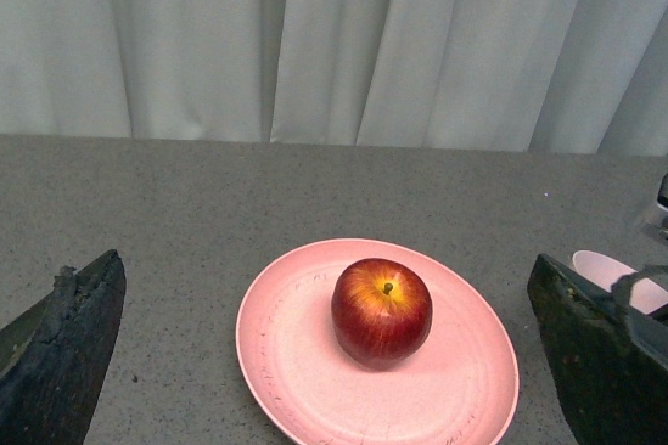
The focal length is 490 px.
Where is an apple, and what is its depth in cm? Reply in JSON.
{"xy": [382, 303], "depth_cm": 36.2}
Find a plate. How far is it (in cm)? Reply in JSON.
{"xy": [442, 406], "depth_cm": 36.9}
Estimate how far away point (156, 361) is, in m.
0.393
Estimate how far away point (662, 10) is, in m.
0.614
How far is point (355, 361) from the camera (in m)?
0.396
